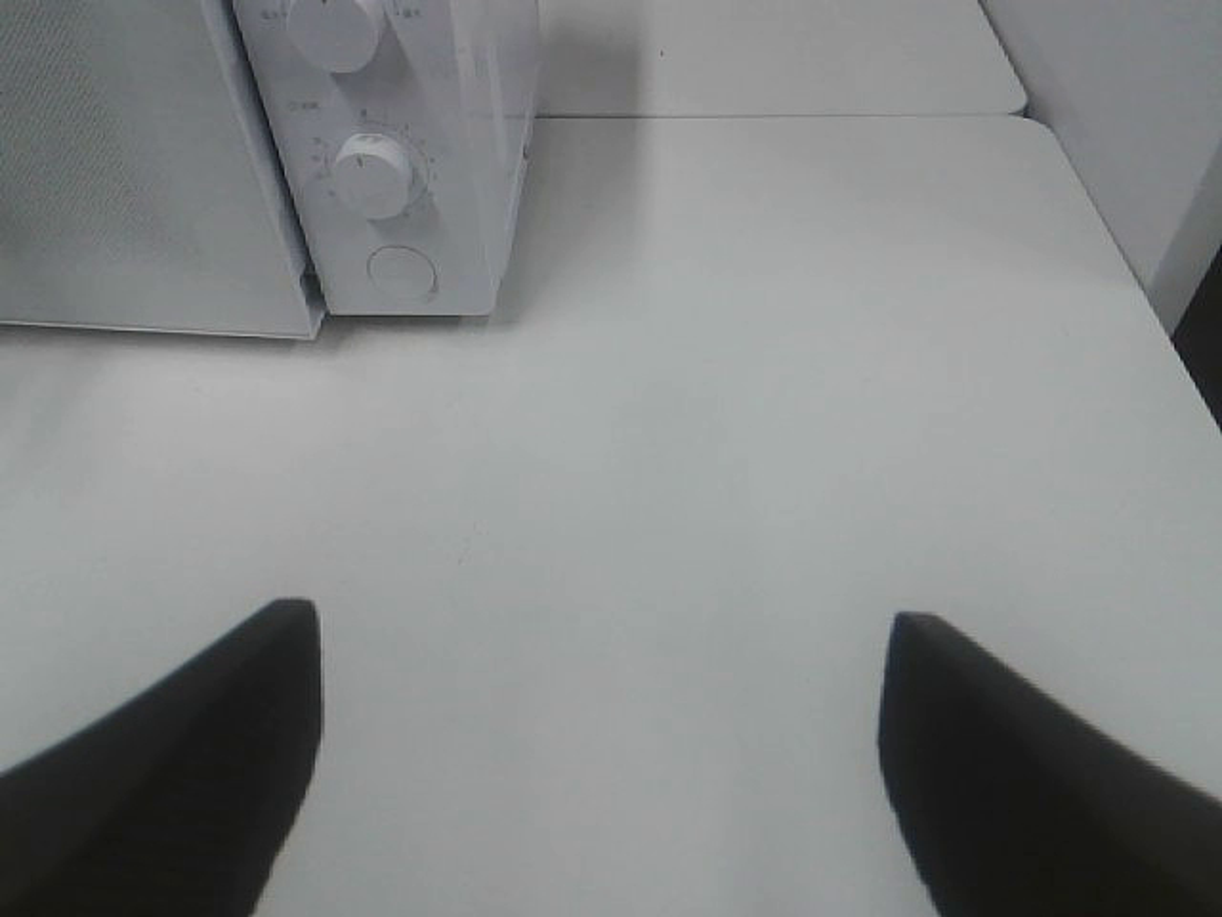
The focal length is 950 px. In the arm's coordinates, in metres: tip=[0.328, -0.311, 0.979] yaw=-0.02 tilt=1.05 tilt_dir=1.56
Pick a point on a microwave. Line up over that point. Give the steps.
Microwave: pixel (411, 134)
Where the gripper would land: below the picture
Error right in the picture ≈ -0.094 m
Error up in the picture ≈ 0.340 m
Picture right, in the arm's axes = (cos(yaw), sin(yaw)) = (cos(-0.02), sin(-0.02)) = (1.000, -0.020)
Picture up, in the arm's axes = (-sin(yaw), cos(yaw)) = (0.020, 1.000)
Move = error right × picture right + error up × picture up = -0.094 × (1.000, -0.020) + 0.340 × (0.020, 1.000) = (-0.087, 0.342) m
Target = tip + move = (0.328, -0.311) + (-0.087, 0.342) = (0.241, 0.031) m
Distance to move = √((-0.087)² + 0.342²) = 0.353 m
Lined up before the move (within 0.02 m)? 0.353 ≥ 0.02, so no
